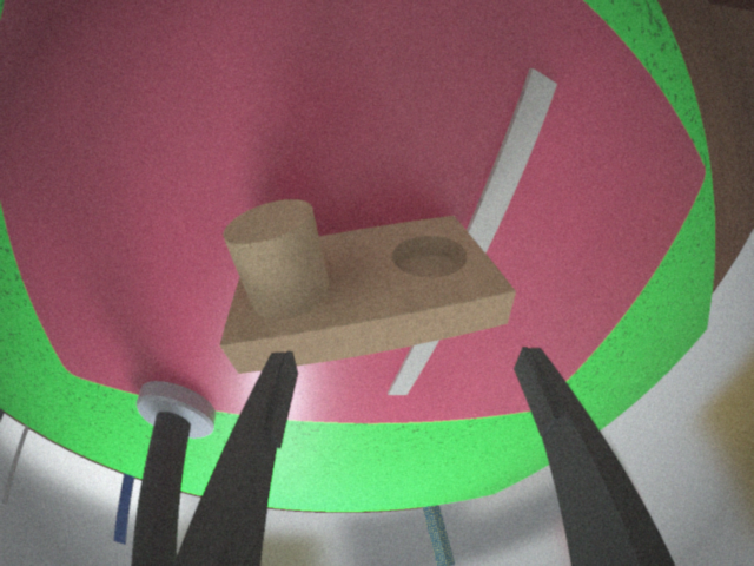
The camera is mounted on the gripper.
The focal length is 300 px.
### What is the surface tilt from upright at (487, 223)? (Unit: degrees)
90°

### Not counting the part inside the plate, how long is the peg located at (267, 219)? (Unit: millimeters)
37 millimetres

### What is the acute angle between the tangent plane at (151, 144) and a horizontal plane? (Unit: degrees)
0°

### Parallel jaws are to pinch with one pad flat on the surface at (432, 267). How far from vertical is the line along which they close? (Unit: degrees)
90°

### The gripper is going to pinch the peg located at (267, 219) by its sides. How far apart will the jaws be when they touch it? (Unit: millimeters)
38 millimetres

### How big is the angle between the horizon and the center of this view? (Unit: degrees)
52°

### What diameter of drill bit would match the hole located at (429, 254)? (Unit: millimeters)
38 millimetres

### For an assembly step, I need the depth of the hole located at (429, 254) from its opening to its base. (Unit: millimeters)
13 millimetres

